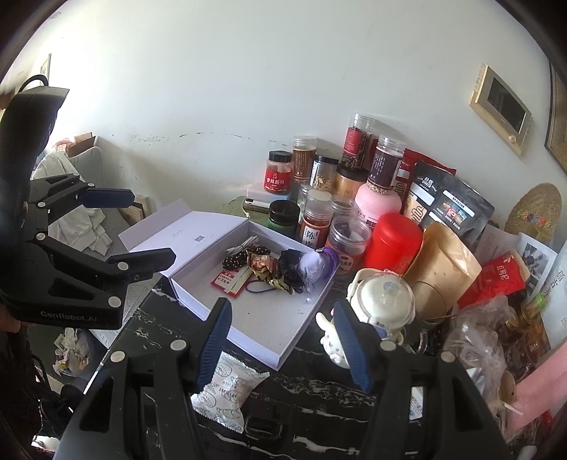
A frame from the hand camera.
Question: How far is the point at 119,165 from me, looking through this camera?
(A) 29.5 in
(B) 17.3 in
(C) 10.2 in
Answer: A

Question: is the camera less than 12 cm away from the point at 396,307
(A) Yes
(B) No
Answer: B

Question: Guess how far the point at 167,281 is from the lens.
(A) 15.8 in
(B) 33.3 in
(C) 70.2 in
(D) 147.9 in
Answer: A

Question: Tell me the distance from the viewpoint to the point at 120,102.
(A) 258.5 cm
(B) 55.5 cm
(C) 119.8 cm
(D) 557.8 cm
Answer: B

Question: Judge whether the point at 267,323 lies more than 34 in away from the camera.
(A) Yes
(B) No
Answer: B

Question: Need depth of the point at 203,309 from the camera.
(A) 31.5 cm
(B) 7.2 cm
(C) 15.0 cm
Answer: A

